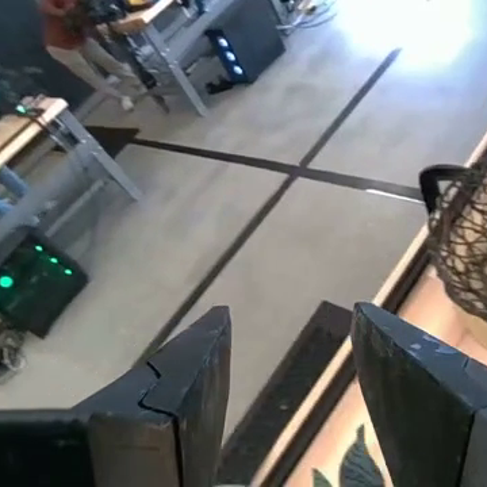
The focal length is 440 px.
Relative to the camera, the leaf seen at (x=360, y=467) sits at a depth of 0.37 m.
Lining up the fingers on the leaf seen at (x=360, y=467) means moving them 0.09 m right and 0.25 m down.
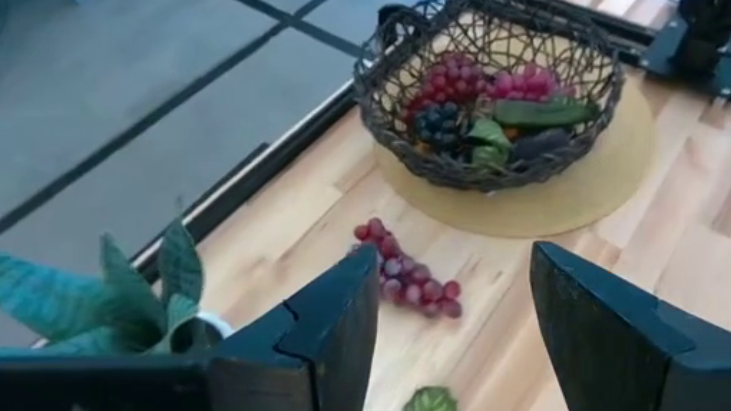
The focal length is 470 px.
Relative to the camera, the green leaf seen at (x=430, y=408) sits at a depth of 0.41 m.
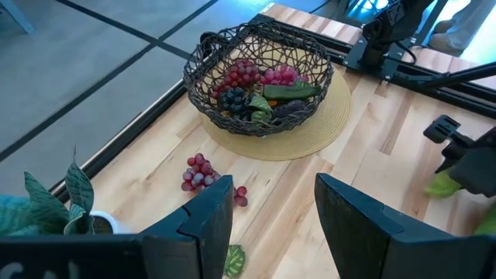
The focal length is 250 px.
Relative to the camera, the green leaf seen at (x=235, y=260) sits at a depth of 0.40 m.
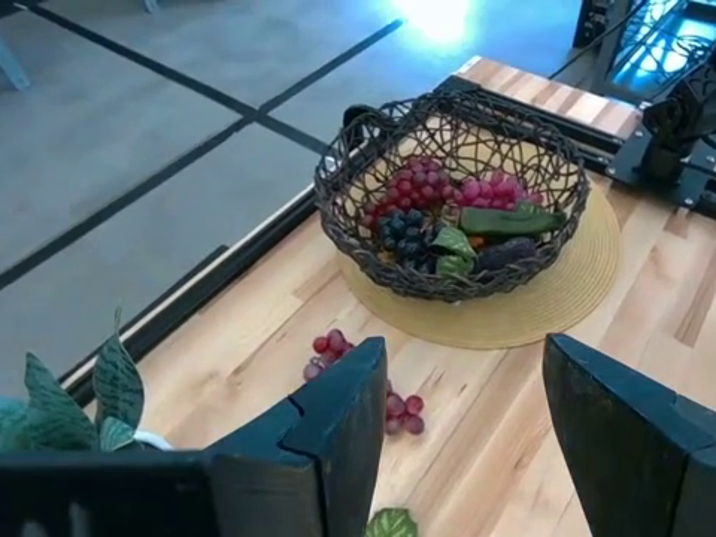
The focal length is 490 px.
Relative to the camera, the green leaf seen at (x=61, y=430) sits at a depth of 0.31 m.
